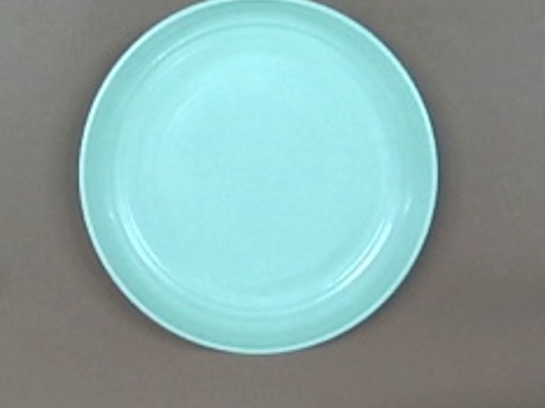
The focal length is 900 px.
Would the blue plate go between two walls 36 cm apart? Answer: yes
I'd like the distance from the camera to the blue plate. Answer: 51.7 cm
